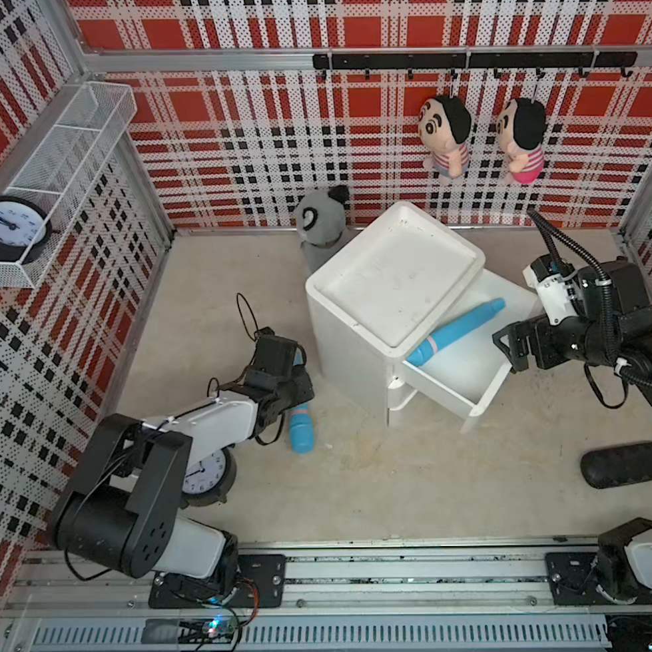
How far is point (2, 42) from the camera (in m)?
0.747
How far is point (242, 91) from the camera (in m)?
0.983
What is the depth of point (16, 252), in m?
0.633
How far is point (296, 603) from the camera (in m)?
0.732
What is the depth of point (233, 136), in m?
1.075
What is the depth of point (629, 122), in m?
1.055
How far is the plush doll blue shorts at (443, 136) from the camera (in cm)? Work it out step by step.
Actual size ≈ 16.4 cm
Edges: (443, 94), (443, 178)
Size in the image = 178 - 94 = 84 px
Focal length ≈ 490 px
Distance from the camera = focal length * actual size / size in the image = 490 * 16.4 / 84 = 95.7 cm
